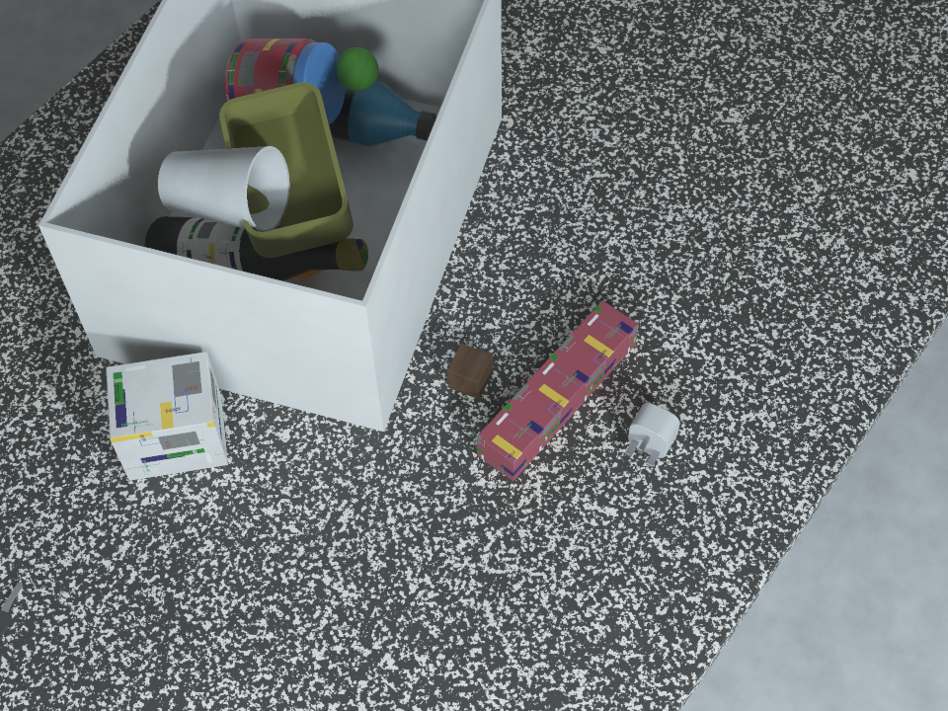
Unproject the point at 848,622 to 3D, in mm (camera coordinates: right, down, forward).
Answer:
(493, 351, 2026)

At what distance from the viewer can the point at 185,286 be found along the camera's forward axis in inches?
53.10

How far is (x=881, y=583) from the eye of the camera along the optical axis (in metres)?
2.054

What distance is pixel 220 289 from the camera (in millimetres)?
1334

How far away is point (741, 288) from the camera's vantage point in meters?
1.550

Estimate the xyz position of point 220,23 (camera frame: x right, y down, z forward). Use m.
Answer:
(-0.265, -0.348, 1.613)

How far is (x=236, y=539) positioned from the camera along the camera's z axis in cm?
141.8

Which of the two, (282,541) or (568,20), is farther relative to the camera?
(568,20)

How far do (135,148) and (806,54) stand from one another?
0.742 meters

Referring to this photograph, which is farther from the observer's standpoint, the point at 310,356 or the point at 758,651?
the point at 758,651

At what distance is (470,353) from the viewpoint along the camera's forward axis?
4.848ft

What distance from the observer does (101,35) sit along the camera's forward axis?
101.75 inches

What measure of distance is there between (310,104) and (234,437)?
32.5 cm

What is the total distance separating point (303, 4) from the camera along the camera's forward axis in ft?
5.249

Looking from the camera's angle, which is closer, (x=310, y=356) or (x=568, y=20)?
(x=310, y=356)

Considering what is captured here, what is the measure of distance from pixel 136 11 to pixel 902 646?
5.255 ft

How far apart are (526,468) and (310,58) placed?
0.451m
